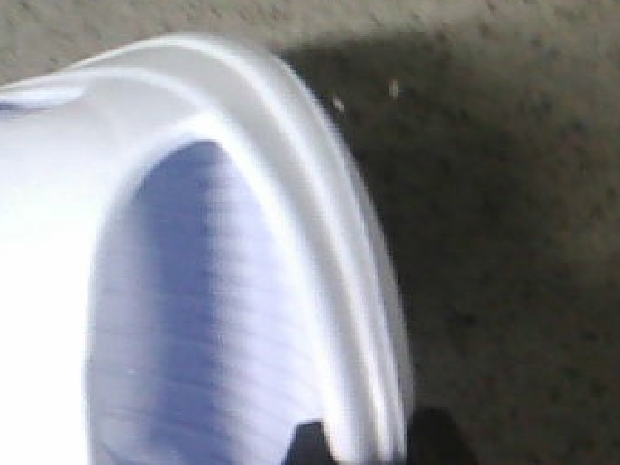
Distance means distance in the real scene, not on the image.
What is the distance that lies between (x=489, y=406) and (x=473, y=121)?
2.52 inches

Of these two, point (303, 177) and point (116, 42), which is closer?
point (303, 177)

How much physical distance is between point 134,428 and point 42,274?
3.2 cm

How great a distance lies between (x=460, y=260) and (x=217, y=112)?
92mm

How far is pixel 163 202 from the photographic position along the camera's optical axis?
0.14 meters

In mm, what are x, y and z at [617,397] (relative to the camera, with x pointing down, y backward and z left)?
(33, -175, -62)

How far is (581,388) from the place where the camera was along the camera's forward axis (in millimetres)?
179

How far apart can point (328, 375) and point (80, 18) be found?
20.3cm

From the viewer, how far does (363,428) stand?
0.10 m

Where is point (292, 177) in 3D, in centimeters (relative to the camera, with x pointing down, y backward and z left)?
(-0.7, -11.3, 0.2)

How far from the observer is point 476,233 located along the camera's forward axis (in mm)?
196

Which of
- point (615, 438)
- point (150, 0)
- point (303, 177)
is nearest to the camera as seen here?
point (303, 177)

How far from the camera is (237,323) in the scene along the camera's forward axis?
0.14 metres

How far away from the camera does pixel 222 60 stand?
131 mm

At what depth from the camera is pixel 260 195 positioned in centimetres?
11.4

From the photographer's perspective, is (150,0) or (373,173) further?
(150,0)

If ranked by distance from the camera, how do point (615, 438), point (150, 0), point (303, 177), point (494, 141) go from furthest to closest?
point (150, 0) > point (494, 141) > point (615, 438) > point (303, 177)

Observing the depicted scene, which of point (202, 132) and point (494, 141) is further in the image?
point (494, 141)

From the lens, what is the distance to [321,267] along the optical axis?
10.8 centimetres

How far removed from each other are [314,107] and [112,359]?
55 millimetres

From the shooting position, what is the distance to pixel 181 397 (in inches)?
5.65

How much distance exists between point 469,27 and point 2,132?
0.11 metres

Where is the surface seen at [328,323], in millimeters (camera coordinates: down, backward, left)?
(11, -105, -2)
